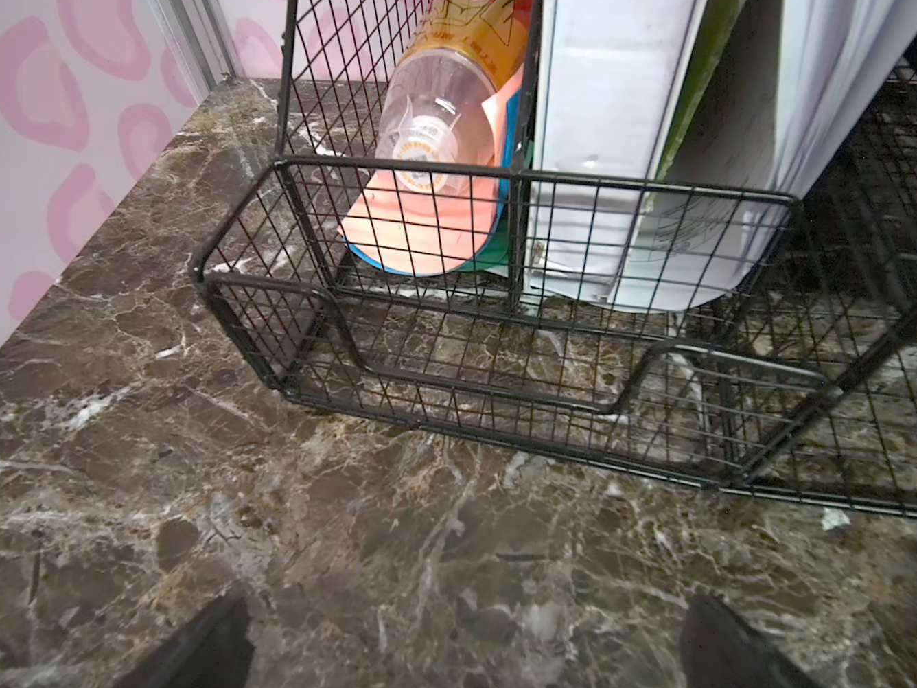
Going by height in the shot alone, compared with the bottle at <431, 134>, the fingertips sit lower.
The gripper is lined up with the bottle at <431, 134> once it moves 14 millimeters left and 78 millimeters up.
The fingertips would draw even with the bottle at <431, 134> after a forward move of 179 millimeters.
